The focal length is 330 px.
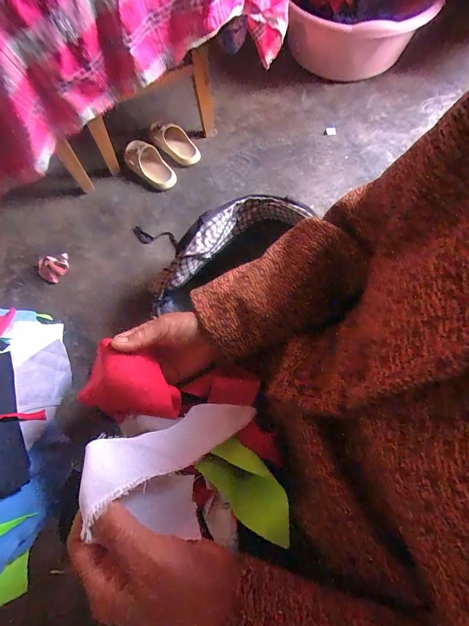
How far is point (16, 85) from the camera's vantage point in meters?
0.658

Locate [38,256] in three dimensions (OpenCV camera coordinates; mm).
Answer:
(-570, -164, 945)

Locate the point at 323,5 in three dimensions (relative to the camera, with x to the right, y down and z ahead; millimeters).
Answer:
(281, -967, 1025)

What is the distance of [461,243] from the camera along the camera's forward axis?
7.30 inches

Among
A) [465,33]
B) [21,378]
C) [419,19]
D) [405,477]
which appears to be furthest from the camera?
[465,33]

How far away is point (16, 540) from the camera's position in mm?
333

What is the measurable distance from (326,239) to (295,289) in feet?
0.198

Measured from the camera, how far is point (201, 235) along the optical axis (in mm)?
730

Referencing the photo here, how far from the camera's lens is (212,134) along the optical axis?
113.2cm

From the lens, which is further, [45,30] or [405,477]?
[45,30]

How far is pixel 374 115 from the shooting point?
1.096 m

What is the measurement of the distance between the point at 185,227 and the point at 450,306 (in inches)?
34.85

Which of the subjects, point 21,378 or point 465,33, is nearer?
point 21,378

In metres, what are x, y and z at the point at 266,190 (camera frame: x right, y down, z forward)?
(0.103, -0.395, 1.053)

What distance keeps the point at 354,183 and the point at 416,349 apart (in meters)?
0.999

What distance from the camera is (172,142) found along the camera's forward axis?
1.046 meters

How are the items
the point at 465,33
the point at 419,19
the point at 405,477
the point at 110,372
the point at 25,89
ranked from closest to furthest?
the point at 405,477, the point at 110,372, the point at 25,89, the point at 419,19, the point at 465,33

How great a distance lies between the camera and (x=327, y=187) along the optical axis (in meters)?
1.032

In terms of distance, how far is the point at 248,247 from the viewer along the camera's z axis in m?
0.862

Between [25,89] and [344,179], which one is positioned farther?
[344,179]

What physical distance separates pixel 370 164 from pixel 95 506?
1156mm

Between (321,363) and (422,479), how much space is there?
13.6 centimetres

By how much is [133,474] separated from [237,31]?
3.320ft
